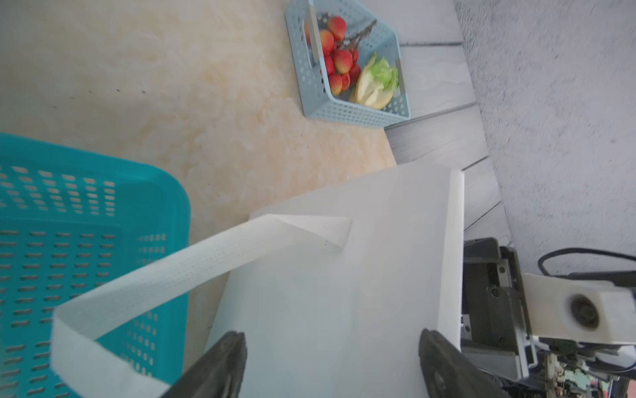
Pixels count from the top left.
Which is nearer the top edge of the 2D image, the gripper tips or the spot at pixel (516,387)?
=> the gripper tips
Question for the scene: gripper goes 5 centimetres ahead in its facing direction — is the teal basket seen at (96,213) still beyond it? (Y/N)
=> Y
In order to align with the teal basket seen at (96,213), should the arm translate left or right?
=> left
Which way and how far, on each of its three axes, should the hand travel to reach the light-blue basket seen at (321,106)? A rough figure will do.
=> left: 1 centimetre, then up: 6 centimetres, then forward: 35 centimetres
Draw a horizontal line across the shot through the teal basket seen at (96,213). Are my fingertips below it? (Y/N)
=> Y
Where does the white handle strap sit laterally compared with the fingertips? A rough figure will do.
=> left: 12 centimetres
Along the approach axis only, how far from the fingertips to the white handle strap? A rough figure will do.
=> around 2 centimetres
